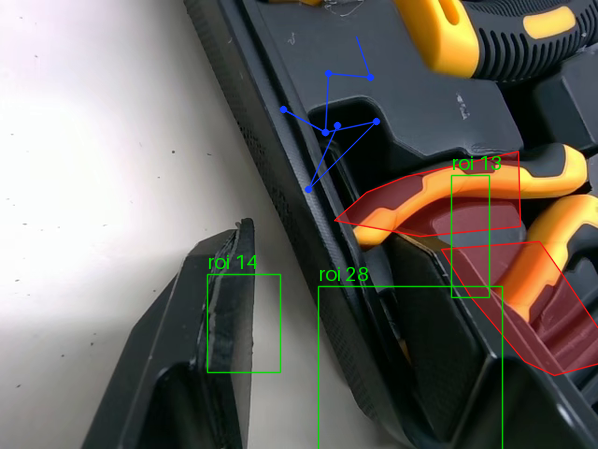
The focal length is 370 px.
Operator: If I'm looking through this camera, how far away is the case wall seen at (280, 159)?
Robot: 0.082 m
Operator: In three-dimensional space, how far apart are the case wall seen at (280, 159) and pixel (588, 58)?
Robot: 0.141 m
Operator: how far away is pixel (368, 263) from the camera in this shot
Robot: 0.088 m
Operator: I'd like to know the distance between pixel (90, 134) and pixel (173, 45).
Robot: 0.038 m
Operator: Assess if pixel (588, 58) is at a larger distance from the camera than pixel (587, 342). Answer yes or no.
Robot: yes
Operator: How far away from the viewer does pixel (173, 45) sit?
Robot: 0.112 m
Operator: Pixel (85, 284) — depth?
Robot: 0.090 m
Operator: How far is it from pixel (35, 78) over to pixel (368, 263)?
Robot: 0.102 m
